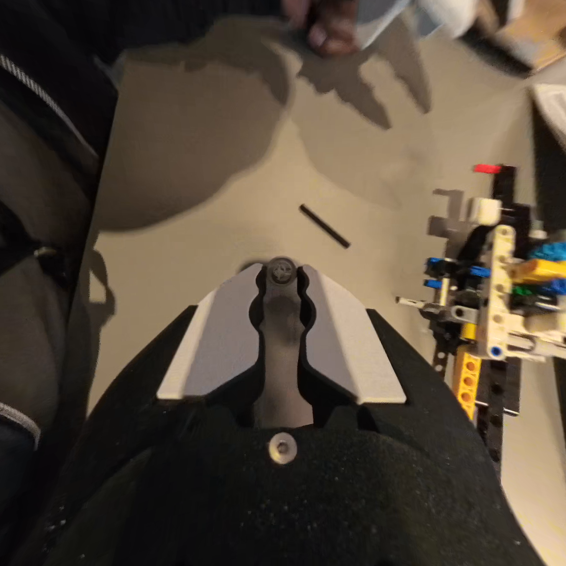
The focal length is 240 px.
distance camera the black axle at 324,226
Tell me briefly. 17.3 cm or so.
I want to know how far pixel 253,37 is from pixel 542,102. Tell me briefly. Estimated: 24.8 cm.
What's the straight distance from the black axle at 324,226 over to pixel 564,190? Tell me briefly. Approximately 17.3 cm.
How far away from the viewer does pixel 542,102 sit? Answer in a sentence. It's roughly 17.9 cm from the lens.
